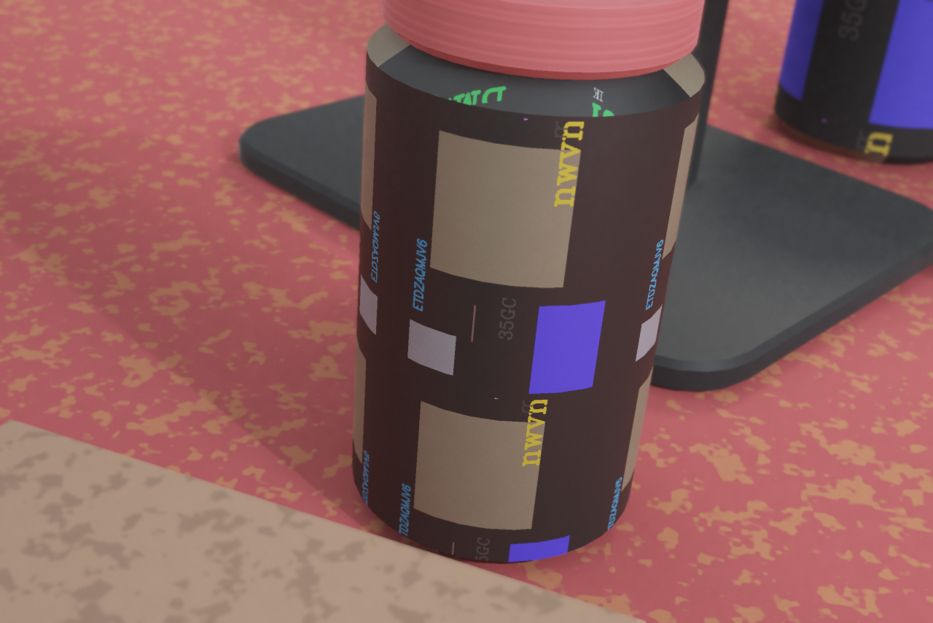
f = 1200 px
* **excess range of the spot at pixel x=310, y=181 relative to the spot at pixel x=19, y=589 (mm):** 280
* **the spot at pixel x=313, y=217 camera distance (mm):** 406
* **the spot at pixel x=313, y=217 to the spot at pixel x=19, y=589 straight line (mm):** 284
